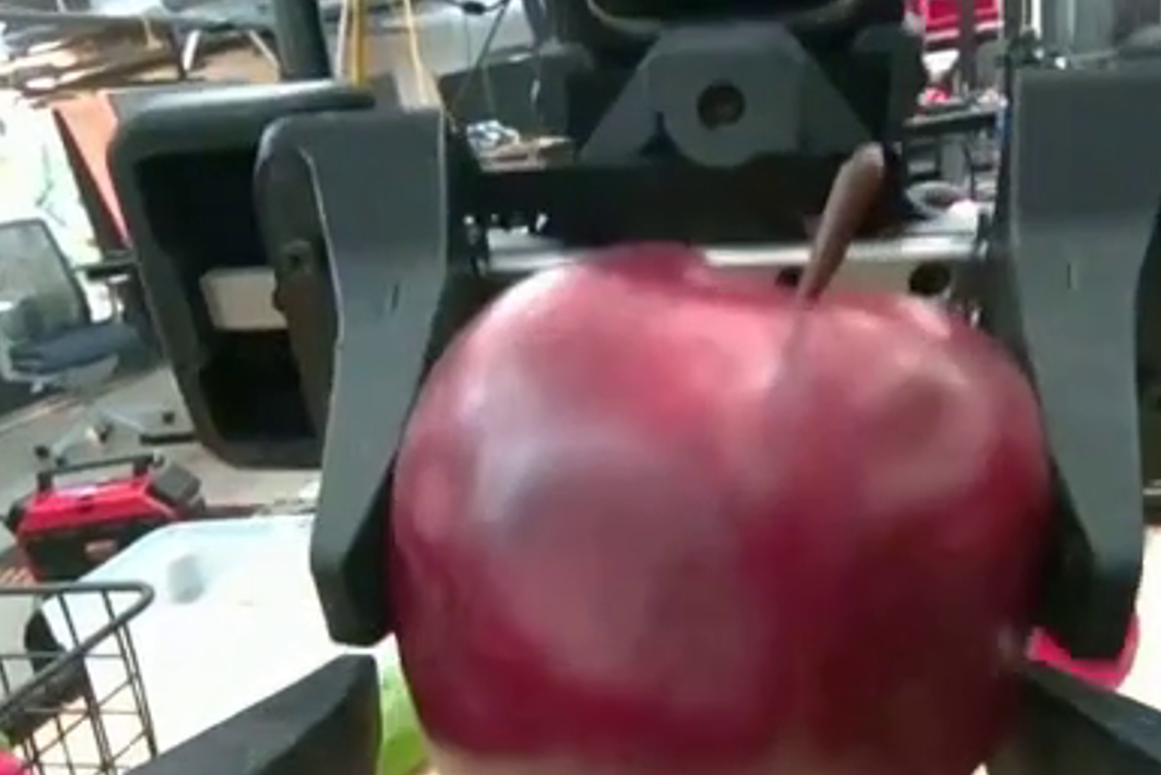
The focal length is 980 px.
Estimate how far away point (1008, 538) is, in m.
0.080
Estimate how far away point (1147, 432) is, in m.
0.133
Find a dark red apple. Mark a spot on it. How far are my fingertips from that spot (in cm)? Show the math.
Where the fingertips would meet: pixel (687, 696), depth ≈ 11.0 cm
Dark red apple: pixel (725, 496), depth ≈ 7.4 cm
Ahead = object depth - fingertip depth = 7.4 - 11.0 = -3.6 cm
Right of the fingertips ≈ 0.0 cm
Down from the fingertips ≈ -2.1 cm
Distance = sqrt(ahead^2 + right^2 + down^2) = sqrt((-3.6)^2 + 0.0^2 + (-2.1)^2) = 4.2 cm
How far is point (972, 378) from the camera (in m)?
0.081
